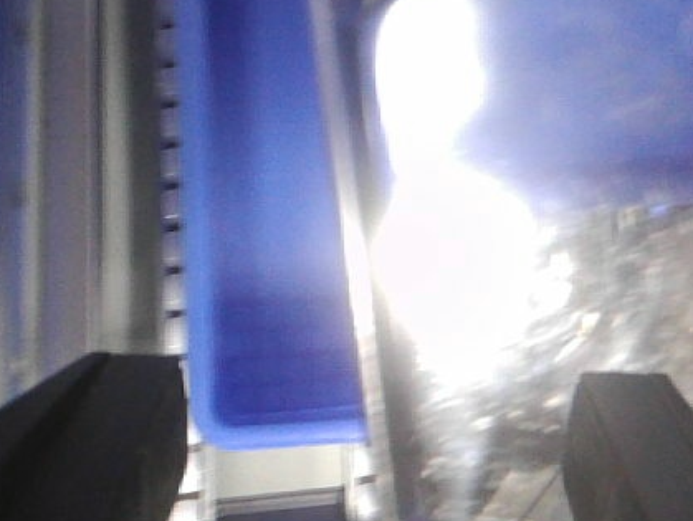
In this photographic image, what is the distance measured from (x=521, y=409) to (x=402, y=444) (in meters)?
0.032

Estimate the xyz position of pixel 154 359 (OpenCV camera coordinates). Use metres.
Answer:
(-0.026, 0.014, 0.114)

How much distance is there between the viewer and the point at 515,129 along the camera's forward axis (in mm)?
227

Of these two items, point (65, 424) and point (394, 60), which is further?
point (394, 60)

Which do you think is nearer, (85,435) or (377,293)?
(85,435)

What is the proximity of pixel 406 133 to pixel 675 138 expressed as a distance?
0.268 feet

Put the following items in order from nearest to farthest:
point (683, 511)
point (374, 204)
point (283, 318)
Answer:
point (683, 511)
point (374, 204)
point (283, 318)

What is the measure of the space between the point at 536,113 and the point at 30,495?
0.571 feet

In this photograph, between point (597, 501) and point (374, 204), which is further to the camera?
point (374, 204)

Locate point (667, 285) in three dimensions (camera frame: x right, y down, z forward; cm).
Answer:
(8.4, 0.6, 21.4)

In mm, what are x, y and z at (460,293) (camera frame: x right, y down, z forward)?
(29, 8, 206)

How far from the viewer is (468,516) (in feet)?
0.618

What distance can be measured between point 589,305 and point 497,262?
2.6 cm

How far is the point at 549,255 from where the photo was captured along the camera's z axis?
217mm

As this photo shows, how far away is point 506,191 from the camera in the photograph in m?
0.228

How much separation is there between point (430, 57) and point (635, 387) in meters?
0.120

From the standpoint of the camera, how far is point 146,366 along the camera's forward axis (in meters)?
0.113

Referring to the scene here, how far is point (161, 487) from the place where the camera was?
0.110 meters

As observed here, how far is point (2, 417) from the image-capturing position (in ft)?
0.314

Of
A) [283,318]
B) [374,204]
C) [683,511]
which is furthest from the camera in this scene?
[283,318]

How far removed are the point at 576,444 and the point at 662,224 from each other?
12.3 centimetres

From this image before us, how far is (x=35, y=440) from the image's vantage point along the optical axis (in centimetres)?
9.3

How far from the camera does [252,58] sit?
734 mm
